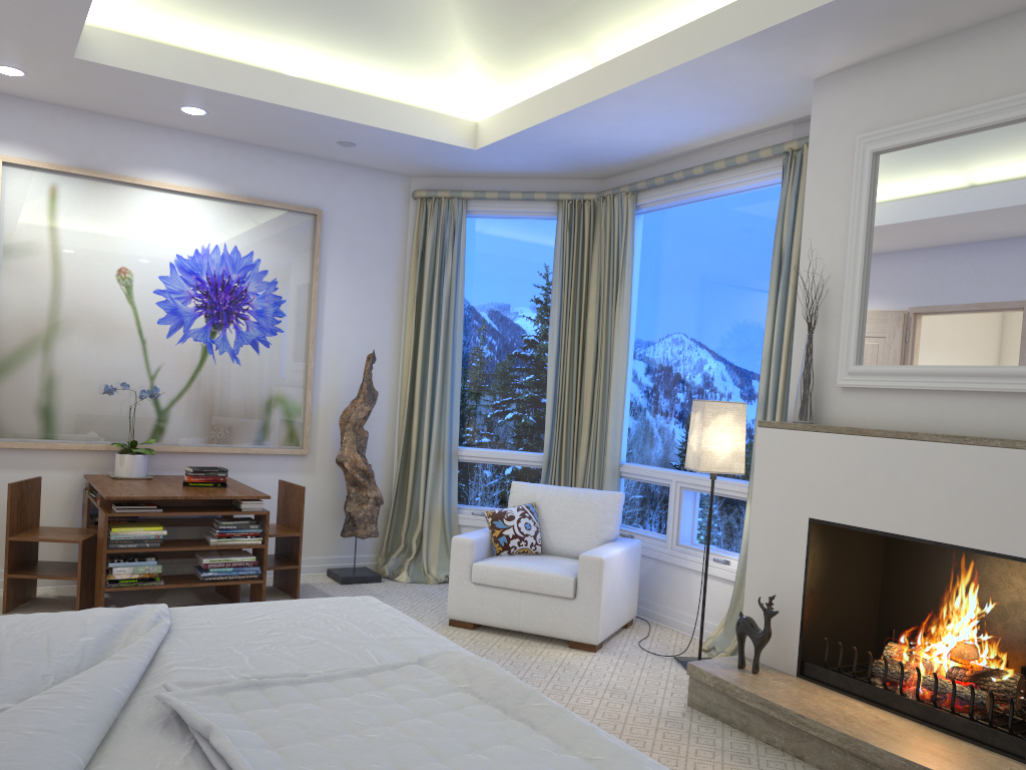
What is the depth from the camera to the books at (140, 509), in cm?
411.4
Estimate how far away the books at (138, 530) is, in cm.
413.3
